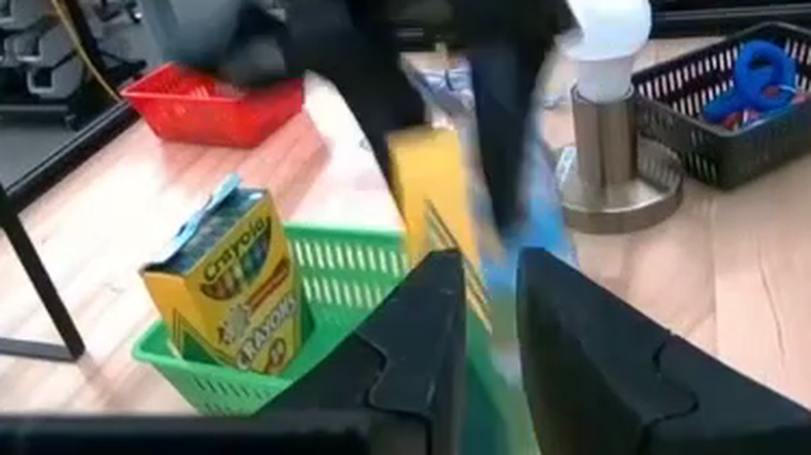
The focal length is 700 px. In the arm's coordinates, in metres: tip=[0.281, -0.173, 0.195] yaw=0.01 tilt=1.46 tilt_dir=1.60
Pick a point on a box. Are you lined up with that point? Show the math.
Box: at (222, 282)
Going straight down, the gripper lands: below the image
Error right in the image ≈ -0.132 m
Error up in the image ≈ 0.189 m
Image right, in the arm's axes = (cos(yaw), sin(yaw)) = (cos(0.01), sin(0.01)) = (1.000, 0.010)
Image up, in the arm's axes = (-sin(yaw), cos(yaw)) = (-0.010, 1.000)
Move = error right × image right + error up × image up = -0.132 × (1.000, 0.010) + 0.189 × (-0.010, 1.000) = (-0.134, 0.188) m
Target = tip + move = (0.281, -0.173) + (-0.134, 0.188) = (0.147, 0.015) m
Length of the move = √((-0.134)² + 0.188²) = 0.231 m
Lined up (within 0.02 m)? 0.231 ≥ 0.02, so no
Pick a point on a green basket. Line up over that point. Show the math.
Green basket: at (352, 263)
Going straight down, the gripper lands: below the image
Error right in the image ≈ -0.081 m
Error up in the image ≈ 0.245 m
Image right, in the arm's axes = (cos(yaw), sin(yaw)) = (cos(0.01), sin(0.01)) = (1.000, 0.010)
Image up, in the arm's axes = (-sin(yaw), cos(yaw)) = (-0.010, 1.000)
Move = error right × image right + error up × image up = -0.081 × (1.000, 0.010) + 0.245 × (-0.010, 1.000) = (-0.083, 0.244) m
Target = tip + move = (0.281, -0.173) + (-0.083, 0.244) = (0.198, 0.071) m
Length of the move = √((-0.083)² + 0.244²) = 0.258 m
Lined up already (within 0.02 m)? 0.258 ≥ 0.02, so no
